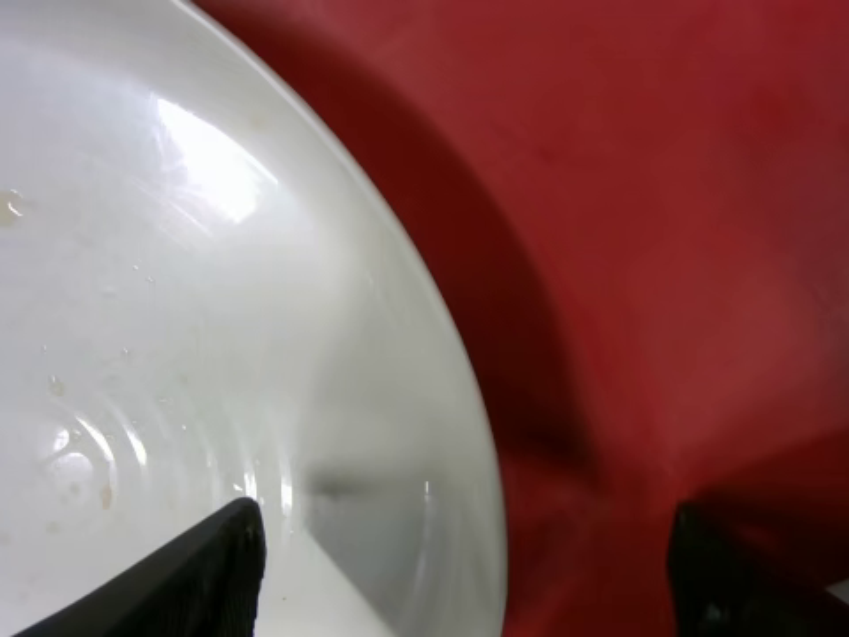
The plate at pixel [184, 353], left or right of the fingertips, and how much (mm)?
left: 50 mm
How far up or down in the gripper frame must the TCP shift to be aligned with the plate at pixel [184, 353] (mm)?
up: 23 mm
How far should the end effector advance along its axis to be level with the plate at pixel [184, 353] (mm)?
about 17 mm
